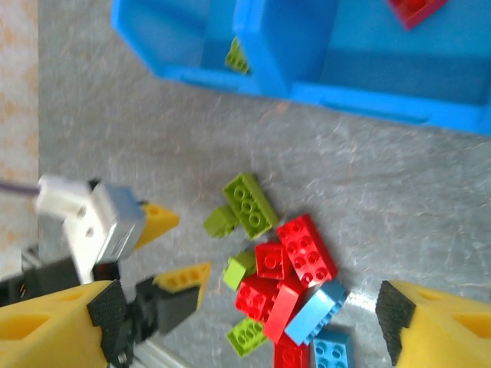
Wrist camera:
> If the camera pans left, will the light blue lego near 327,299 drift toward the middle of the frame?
no
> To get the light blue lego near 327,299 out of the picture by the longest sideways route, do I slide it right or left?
left
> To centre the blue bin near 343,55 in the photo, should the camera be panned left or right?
right
